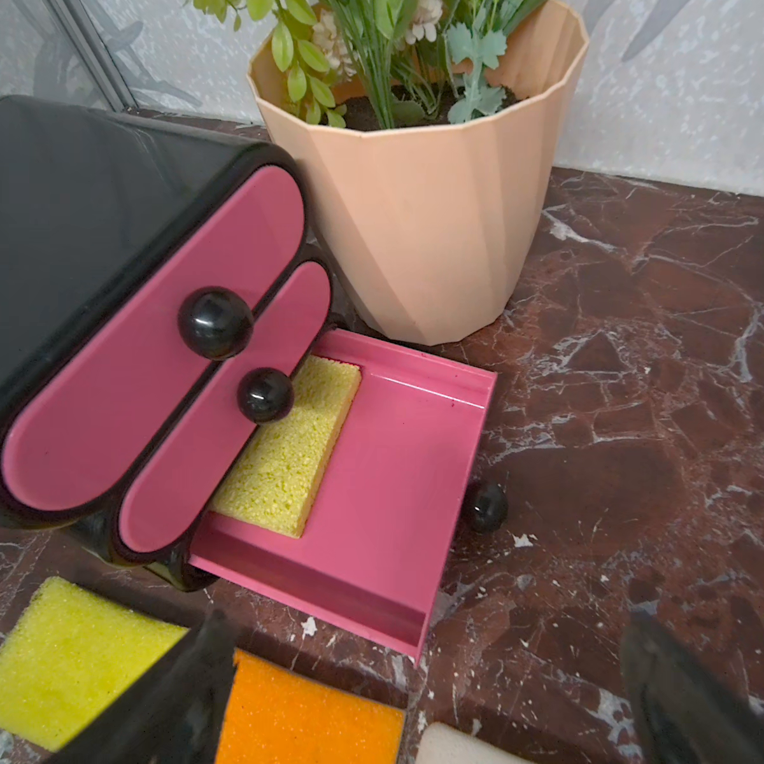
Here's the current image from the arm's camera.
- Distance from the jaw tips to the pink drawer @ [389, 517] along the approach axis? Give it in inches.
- Roughly 6.1 in.
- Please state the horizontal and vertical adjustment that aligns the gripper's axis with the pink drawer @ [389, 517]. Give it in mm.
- You'd move 24 mm to the left and 111 mm down.
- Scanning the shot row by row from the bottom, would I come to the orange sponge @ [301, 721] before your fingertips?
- Yes.
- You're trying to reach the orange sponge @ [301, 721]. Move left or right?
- Should be left.
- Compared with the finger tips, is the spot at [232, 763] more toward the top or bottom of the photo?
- The spot at [232, 763] is nearer the bottom of the photo than the finger tips.
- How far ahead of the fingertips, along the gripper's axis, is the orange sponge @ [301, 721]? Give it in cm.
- Roughly 6.4 cm.
